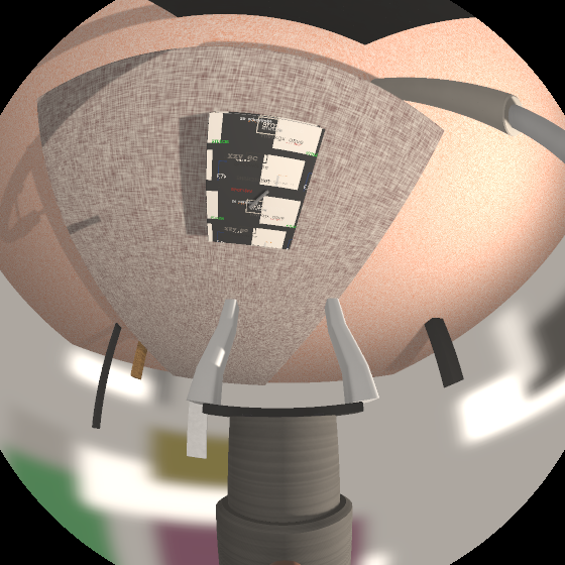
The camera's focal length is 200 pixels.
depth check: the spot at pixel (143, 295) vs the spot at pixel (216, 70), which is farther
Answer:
the spot at pixel (143, 295)
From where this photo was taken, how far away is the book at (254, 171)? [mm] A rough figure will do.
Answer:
236 mm
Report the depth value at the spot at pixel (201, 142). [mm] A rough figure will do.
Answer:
222 mm
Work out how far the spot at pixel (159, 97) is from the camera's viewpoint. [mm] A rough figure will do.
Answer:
155 mm
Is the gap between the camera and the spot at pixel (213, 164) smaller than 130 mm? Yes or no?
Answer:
no
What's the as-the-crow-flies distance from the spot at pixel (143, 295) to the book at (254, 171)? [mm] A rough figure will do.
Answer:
474 mm
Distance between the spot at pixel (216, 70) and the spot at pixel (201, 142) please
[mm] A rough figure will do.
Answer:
108 mm
